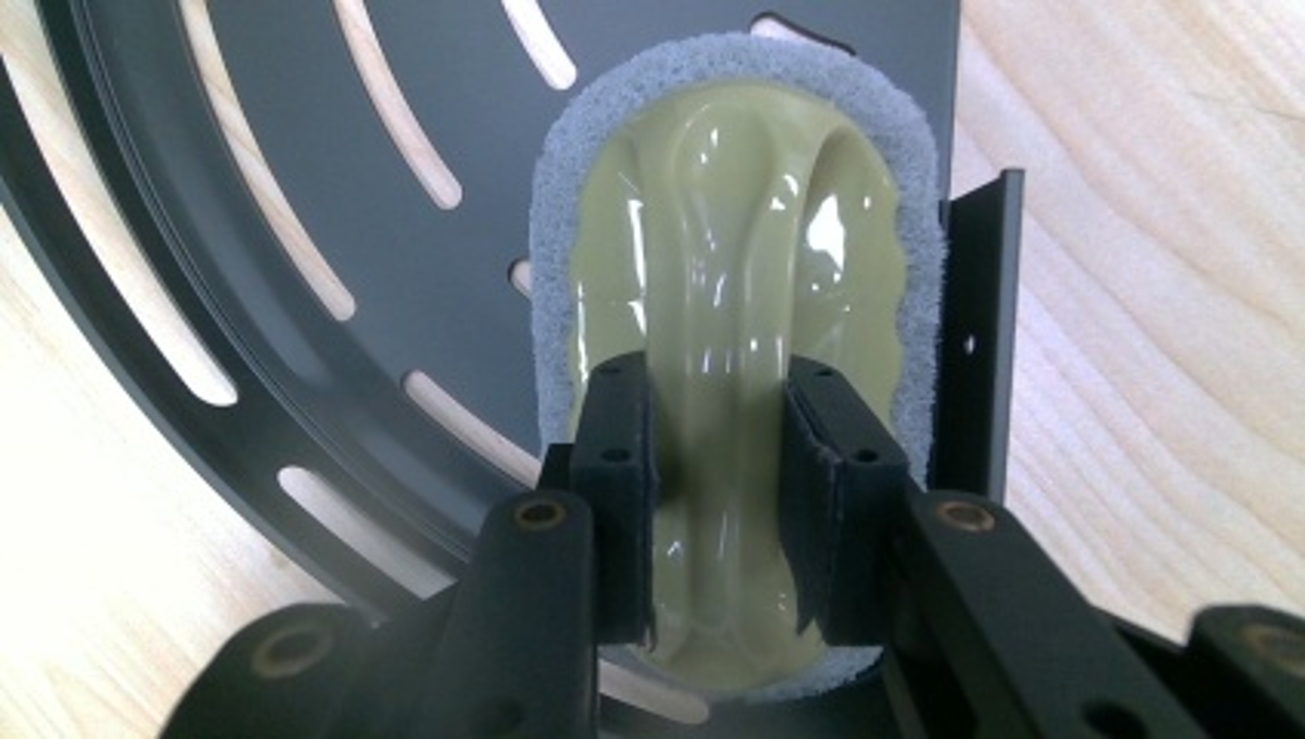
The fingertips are five centimetres off the table.
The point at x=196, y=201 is zero centimetres above the table.
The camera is seventeen centimetres above the table.
